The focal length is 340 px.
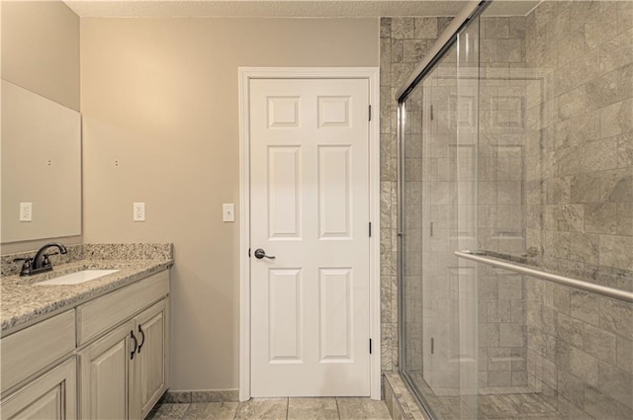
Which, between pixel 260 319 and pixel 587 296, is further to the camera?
pixel 260 319

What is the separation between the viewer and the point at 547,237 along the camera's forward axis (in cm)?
136

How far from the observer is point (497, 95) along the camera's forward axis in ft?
4.49

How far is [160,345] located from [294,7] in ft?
7.20

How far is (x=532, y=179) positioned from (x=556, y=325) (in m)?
0.62

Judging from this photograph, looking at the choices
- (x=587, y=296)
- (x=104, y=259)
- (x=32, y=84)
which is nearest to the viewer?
(x=587, y=296)

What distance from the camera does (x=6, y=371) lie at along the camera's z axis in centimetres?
98

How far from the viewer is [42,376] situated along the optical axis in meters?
1.12

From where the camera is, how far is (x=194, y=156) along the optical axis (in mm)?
2203

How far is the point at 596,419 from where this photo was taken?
1.25 m

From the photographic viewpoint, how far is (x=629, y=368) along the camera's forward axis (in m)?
1.17

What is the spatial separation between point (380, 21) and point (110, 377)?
8.06 ft

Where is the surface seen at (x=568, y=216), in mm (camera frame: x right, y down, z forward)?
(1018, 28, 1386)

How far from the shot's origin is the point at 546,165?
1.34 meters

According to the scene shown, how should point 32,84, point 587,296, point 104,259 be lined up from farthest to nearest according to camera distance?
point 104,259, point 32,84, point 587,296

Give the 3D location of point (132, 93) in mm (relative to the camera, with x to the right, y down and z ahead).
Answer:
(-1185, -750, 2201)

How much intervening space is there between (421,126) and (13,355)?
1.96m

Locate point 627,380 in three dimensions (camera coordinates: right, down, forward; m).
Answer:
(1.06, 0.58, 1.17)

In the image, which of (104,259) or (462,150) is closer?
(462,150)

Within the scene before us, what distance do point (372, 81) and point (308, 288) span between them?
1400 mm

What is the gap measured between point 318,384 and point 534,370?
4.21 ft

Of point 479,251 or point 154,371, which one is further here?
point 154,371

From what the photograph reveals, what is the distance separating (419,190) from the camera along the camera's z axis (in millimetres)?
1972
